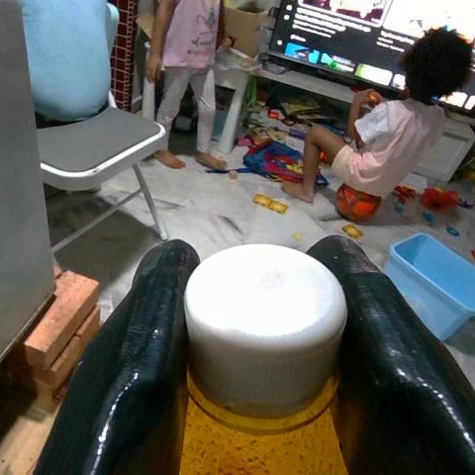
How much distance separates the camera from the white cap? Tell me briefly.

Looking through the camera, the white cap is about 6.4 centimetres away.

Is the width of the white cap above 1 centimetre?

Yep.

